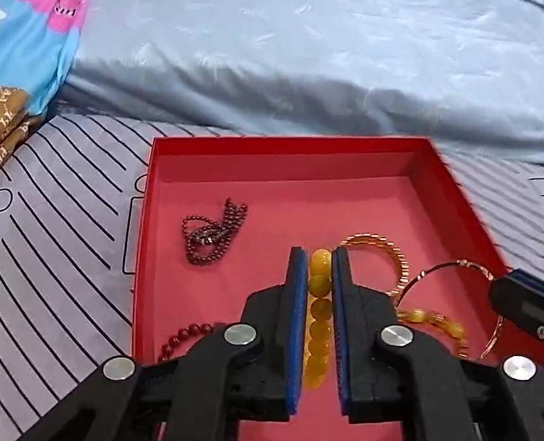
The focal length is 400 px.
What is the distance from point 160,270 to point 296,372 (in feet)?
0.71

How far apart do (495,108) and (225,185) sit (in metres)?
0.35

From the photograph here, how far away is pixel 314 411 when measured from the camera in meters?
0.22

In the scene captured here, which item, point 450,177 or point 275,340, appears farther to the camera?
point 450,177

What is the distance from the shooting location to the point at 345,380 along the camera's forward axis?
74 mm

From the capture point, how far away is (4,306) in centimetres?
23.8

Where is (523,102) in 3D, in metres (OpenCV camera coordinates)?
(0.341, -0.151, 0.443)

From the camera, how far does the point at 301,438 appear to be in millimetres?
211

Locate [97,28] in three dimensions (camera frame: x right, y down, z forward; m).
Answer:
(-0.234, -0.236, 0.433)

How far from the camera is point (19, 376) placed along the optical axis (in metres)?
0.21

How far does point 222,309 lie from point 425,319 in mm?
141

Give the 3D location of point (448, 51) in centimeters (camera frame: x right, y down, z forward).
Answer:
(26.3, -24.9, 50.9)

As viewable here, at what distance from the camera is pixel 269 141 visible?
0.31 meters

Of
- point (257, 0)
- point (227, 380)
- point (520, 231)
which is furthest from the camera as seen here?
point (257, 0)

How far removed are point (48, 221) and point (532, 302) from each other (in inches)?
13.09

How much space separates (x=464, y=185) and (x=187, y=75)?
0.32 meters

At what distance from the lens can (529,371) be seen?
0.204 ft

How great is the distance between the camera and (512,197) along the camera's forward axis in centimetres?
36.0

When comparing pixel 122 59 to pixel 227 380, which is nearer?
pixel 227 380

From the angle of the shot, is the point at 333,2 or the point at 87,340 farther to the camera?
the point at 333,2

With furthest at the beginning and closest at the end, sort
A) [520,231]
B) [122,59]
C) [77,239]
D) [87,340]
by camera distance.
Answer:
1. [122,59]
2. [520,231]
3. [77,239]
4. [87,340]

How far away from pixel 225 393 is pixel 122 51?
436mm

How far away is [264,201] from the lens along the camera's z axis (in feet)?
1.08
